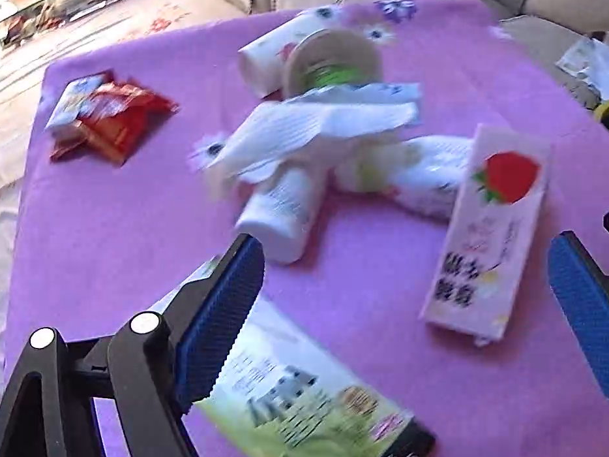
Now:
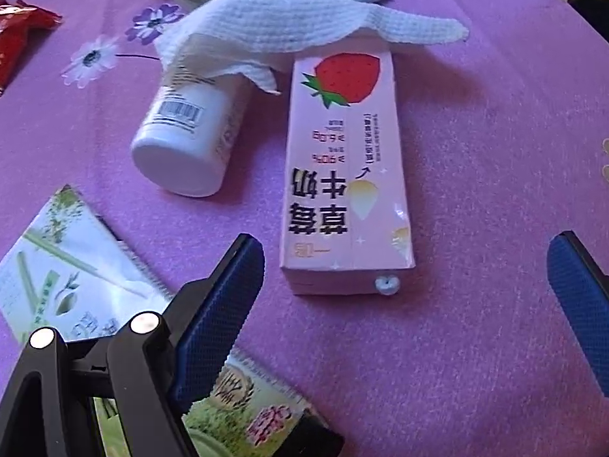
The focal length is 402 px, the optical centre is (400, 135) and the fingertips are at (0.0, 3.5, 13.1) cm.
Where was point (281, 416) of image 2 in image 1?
[395, 421]
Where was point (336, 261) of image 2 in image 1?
[457, 322]
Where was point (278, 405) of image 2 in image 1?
[394, 413]
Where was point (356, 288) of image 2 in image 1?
[460, 341]
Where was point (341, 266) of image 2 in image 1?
[459, 326]
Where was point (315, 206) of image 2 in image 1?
[455, 282]
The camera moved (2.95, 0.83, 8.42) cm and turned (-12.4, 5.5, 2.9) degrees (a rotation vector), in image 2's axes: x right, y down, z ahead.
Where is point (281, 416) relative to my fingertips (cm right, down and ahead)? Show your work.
Same point in image 1: (395, 421)
Lens distortion: too large to triangulate
Depth ~ 11.3 cm
Right of the camera ~ -4.3 cm
Down from the camera ~ 10.1 cm
Offset = (right, down, depth) - fingertips = (-4.3, 10.1, 11.3) - (0.0, 3.5, 13.1) = (-4.3, 6.6, -1.8) cm
Would the fingertips close on that exact spot? no
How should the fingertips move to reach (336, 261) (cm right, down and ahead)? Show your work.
Same point in image 1: (457, 322)
Lens distortion: too large to triangulate
Depth ~ 13.6 cm
Right of the camera ~ -2.3 cm
Down from the camera ~ 4.5 cm
Offset = (right, down, depth) - fingertips = (-2.3, 4.5, 13.6) - (0.0, 3.5, 13.1) = (-2.3, 1.0, 0.5) cm
Would the fingertips close on that exact spot? maybe
